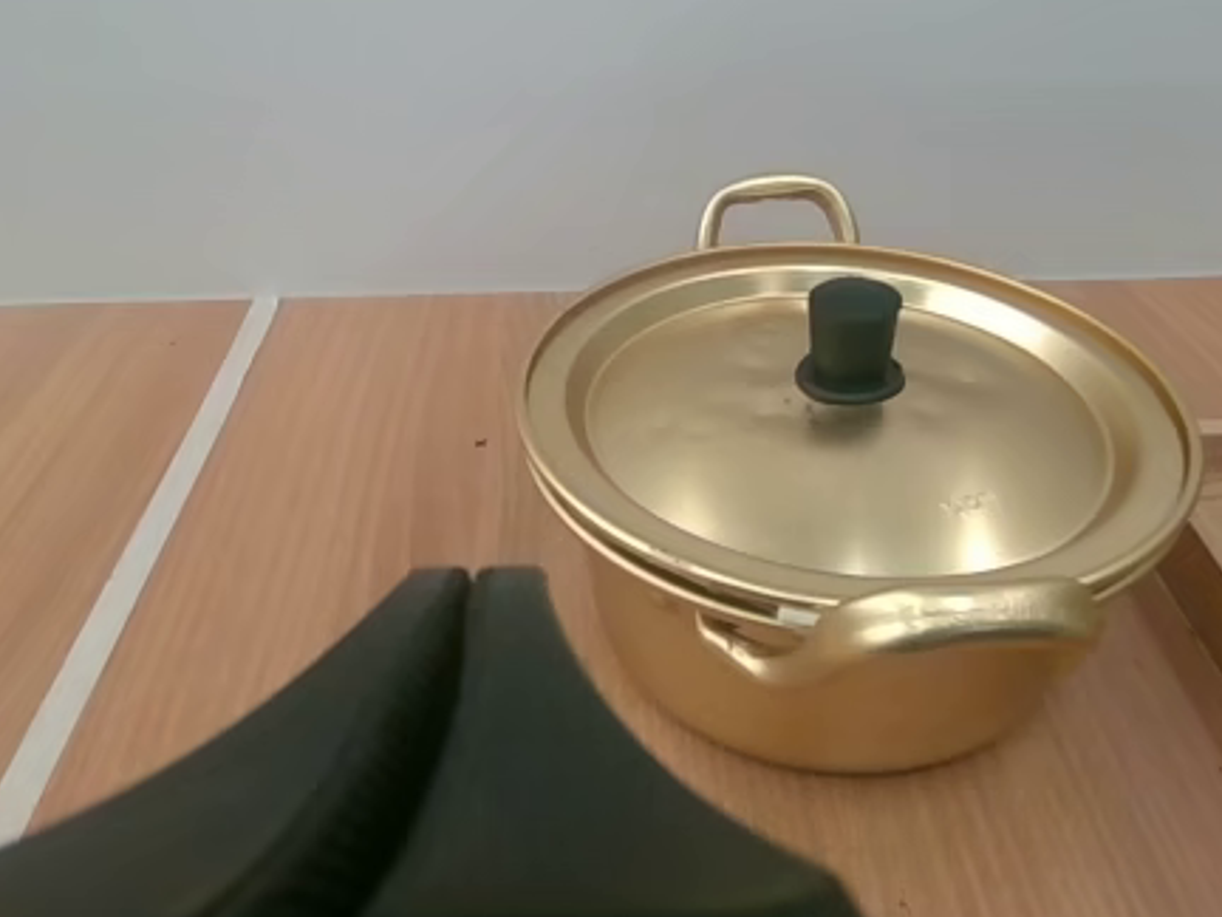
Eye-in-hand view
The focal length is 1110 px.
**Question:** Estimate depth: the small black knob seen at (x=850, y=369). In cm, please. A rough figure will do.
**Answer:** Around 27 cm

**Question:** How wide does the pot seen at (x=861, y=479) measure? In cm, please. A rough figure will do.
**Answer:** Around 16 cm

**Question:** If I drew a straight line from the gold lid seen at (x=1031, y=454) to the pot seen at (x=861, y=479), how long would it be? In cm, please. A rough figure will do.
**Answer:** Around 5 cm

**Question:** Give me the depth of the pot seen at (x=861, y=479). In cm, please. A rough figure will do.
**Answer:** Around 25 cm

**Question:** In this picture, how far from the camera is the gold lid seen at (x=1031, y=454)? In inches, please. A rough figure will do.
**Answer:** Around 10 in

